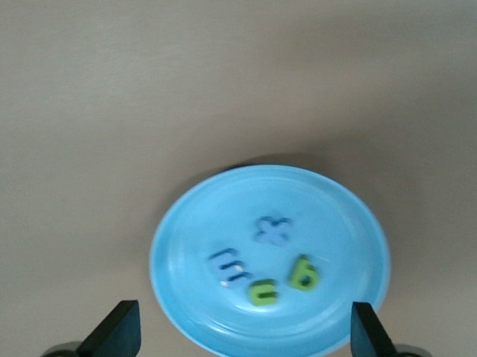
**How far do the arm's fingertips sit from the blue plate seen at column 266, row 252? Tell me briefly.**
15.7 cm away.

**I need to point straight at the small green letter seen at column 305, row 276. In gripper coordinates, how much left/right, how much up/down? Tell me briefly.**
Go 4.4 cm right and 3.3 cm down.

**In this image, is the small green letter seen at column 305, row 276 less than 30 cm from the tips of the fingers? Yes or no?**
Yes.

